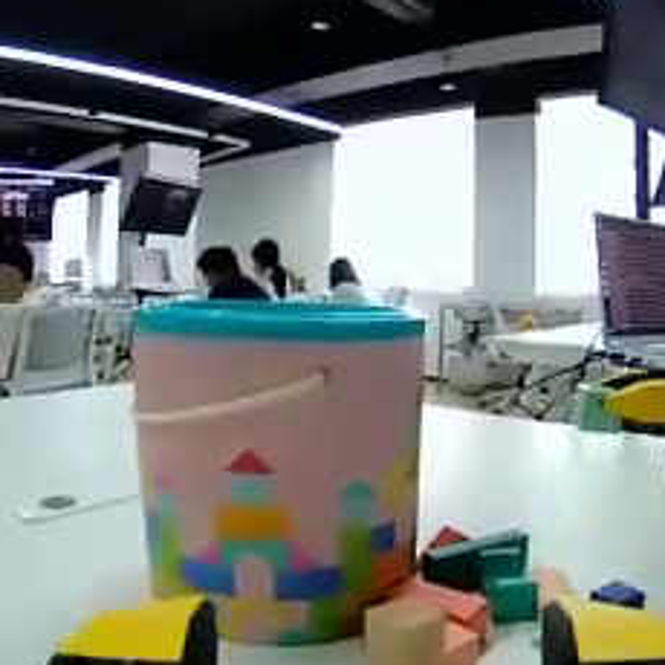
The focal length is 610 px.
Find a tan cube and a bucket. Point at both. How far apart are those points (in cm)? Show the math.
Tan cube: at (403, 634), depth ≈ 26.7 cm
Bucket: at (276, 406), depth ≈ 32.3 cm
Offset across the image ≈ 12.4 cm
Depth offset = 32.3 - 26.7 = 5.6 cm
Total distance = sqrt(offset across the image^2 + depth offset^2) = sqrt(12.4^2 + 5.6^2) = 13.6 cm
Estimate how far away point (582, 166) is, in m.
4.526
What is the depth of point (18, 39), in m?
3.622
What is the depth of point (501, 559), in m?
0.413
